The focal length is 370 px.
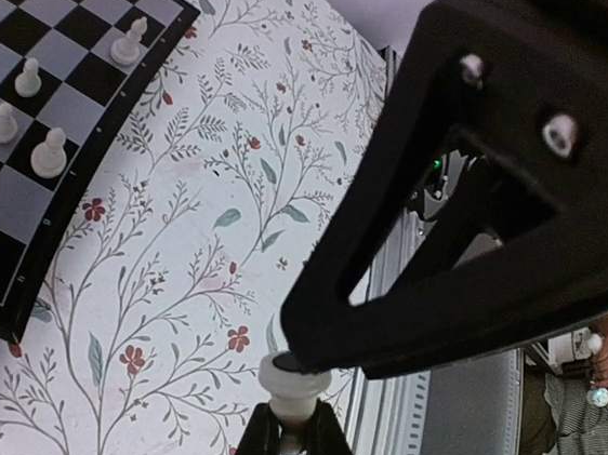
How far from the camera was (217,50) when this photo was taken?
291 mm

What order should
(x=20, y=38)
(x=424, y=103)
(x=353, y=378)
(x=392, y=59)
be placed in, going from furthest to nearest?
1. (x=392, y=59)
2. (x=353, y=378)
3. (x=20, y=38)
4. (x=424, y=103)

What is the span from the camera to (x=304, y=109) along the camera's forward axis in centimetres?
35.1

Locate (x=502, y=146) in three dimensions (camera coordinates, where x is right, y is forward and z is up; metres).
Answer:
(0.037, 0.062, 0.015)

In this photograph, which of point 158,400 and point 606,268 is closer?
point 606,268

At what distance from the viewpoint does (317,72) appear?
1.273 ft

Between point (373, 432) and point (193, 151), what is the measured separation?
0.924 feet

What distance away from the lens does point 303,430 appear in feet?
0.269

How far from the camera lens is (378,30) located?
55.0 cm

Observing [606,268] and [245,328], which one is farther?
[245,328]

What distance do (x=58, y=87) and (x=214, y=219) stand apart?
135 millimetres

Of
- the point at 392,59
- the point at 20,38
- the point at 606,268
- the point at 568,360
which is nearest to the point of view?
the point at 606,268

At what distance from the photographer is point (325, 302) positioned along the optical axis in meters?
0.069

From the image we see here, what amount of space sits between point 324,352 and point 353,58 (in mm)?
472

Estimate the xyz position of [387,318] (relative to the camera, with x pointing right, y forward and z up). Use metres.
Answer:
(0.014, 0.061, -0.016)

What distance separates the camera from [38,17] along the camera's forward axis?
165 mm

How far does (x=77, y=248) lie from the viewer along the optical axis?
0.176m

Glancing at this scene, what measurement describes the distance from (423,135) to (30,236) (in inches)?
6.93

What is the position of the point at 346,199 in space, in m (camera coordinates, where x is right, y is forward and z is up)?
(0.008, 0.073, 0.006)

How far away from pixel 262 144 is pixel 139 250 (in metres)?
0.141

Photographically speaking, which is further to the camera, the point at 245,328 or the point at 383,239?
the point at 245,328

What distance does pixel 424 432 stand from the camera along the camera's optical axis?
348 mm
